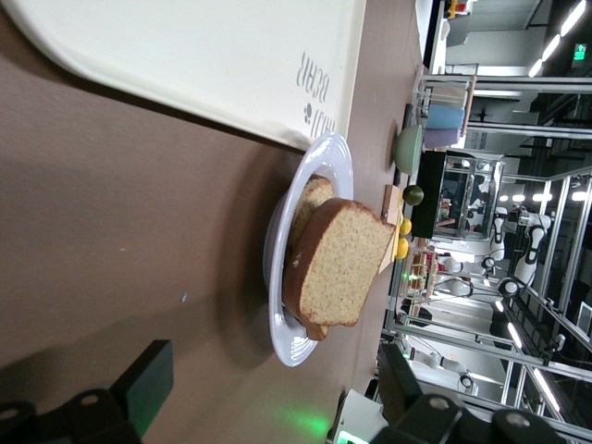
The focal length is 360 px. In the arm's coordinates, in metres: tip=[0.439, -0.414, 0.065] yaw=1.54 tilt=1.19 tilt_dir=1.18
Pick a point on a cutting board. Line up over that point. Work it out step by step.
Cutting board: at (264, 68)
Where the gripper would land: (155, 323)
Error right in the picture ≈ 0.133 m
Error up in the picture ≈ 0.122 m
Picture right, in the arm's axes = (cos(yaw), sin(yaw)) = (cos(1.54), sin(1.54)) = (0.031, 1.000)
Picture up, in the arm's axes = (-sin(yaw), cos(yaw)) = (-1.000, 0.031)
Move = error right × picture right + error up × picture up = 0.133 × (0.031, 1.000) + 0.122 × (-1.000, 0.031) = (-0.118, 0.137) m
Target = tip + move = (0.439, -0.414) + (-0.118, 0.137) = (0.321, -0.277) m
Distance to move = √((-0.118)² + 0.137²) = 0.181 m
Lined up before moving (within 0.02 m)? 0.181 ≥ 0.02, so no
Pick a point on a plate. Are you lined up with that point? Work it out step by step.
Plate: at (327, 159)
Where the gripper would land: (155, 323)
Error right in the picture ≈ 0.199 m
Error up in the picture ≈ 0.044 m
Picture right, in the arm's axes = (cos(yaw), sin(yaw)) = (cos(1.54), sin(1.54)) = (0.031, 1.000)
Picture up, in the arm's axes = (-sin(yaw), cos(yaw)) = (-1.000, 0.031)
Move = error right × picture right + error up × picture up = 0.199 × (0.031, 1.000) + 0.044 × (-1.000, 0.031) = (-0.038, 0.200) m
Target = tip + move = (0.439, -0.414) + (-0.038, 0.200) = (0.401, -0.214) m
Distance to move = √((-0.038)² + 0.200²) = 0.204 m
Lined up (within 0.02 m)? 0.204 ≥ 0.02, so no
